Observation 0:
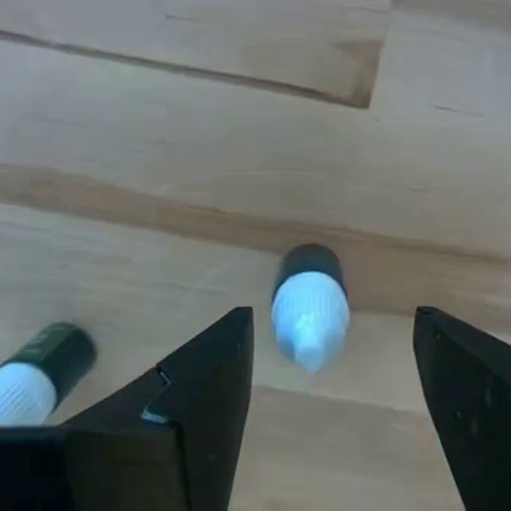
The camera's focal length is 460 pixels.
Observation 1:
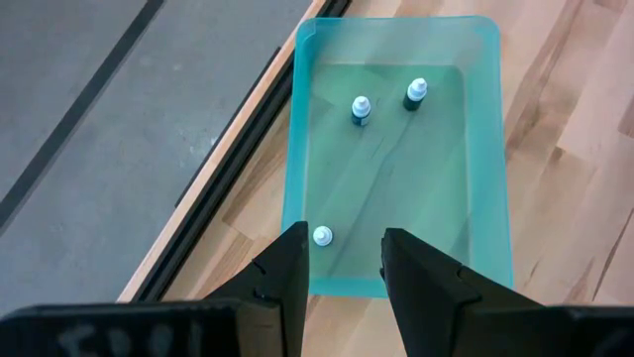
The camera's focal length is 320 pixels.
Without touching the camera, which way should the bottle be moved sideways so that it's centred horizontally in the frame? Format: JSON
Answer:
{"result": "left"}
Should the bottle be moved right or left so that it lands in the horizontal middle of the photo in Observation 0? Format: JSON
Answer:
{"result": "right"}
